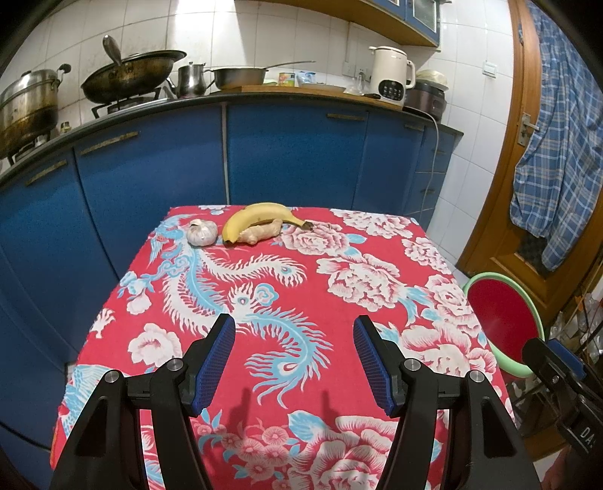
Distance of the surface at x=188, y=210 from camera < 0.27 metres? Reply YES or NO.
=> NO
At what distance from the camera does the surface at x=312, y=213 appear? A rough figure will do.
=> 0.48 metres
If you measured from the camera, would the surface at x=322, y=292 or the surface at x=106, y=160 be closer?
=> the surface at x=322, y=292
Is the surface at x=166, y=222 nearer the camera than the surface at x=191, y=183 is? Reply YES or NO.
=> YES
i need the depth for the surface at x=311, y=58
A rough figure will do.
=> 0.85 metres
